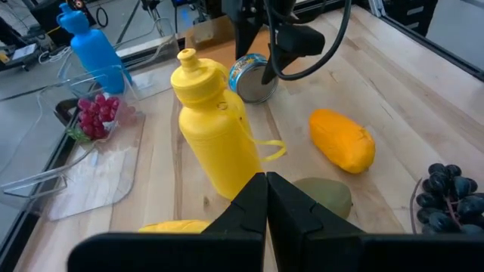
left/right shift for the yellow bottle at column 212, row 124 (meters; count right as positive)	-0.041
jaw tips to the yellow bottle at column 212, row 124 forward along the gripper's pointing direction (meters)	0.130
